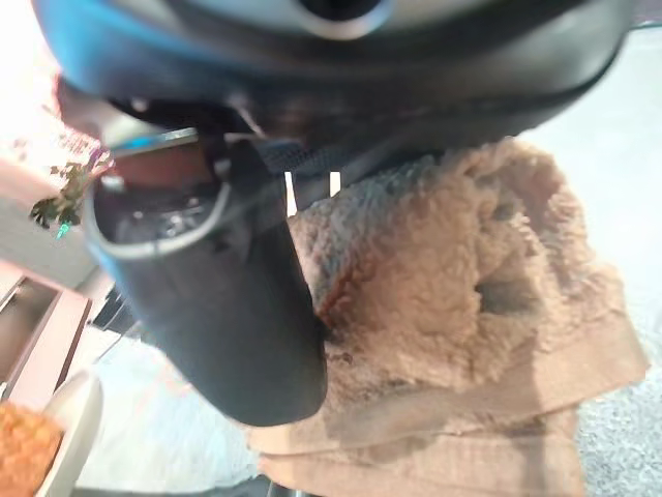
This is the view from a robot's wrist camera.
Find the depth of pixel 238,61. 4.4 cm
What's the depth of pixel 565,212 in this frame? 7.3 cm
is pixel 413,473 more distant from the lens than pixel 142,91 yes
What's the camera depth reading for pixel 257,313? 6.0 cm
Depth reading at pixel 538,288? 7.4 cm
